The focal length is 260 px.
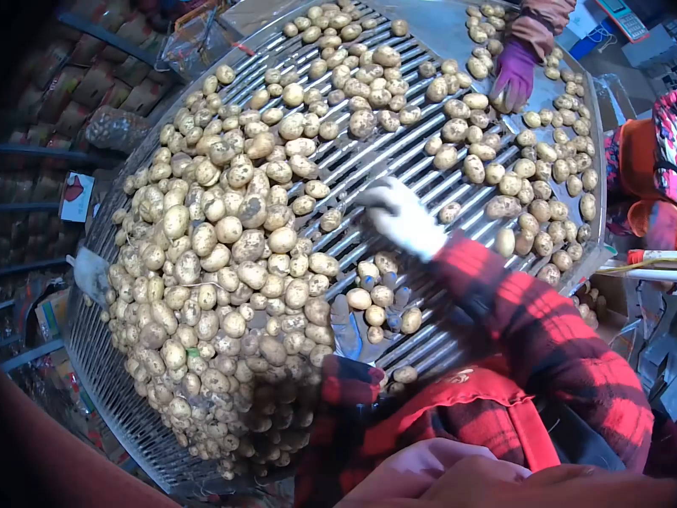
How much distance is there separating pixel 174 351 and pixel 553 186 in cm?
84.0

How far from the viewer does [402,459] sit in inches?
5.05

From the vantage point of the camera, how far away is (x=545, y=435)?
115mm

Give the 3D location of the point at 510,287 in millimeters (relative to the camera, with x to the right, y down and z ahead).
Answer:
(238, 46, 301)

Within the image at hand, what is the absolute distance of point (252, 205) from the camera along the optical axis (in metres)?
0.413

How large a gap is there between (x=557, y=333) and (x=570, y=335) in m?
0.018

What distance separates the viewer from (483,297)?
328mm

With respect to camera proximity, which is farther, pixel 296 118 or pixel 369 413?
pixel 296 118

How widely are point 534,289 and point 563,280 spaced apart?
242mm

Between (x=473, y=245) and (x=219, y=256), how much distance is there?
0.411 m

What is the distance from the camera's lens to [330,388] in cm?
38.3

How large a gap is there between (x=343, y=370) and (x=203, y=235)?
1.021 feet

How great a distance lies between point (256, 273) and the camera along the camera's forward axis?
419mm

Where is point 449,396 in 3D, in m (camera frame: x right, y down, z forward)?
(0.116, 0.153, 0.230)

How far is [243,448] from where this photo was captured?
1.502 feet

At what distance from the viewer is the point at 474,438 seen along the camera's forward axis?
0.526 feet

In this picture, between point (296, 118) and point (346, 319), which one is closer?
point (346, 319)

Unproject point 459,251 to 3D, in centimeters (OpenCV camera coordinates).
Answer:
(17.3, -0.4, 34.5)

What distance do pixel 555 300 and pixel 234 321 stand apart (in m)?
0.508

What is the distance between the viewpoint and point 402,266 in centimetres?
50.0
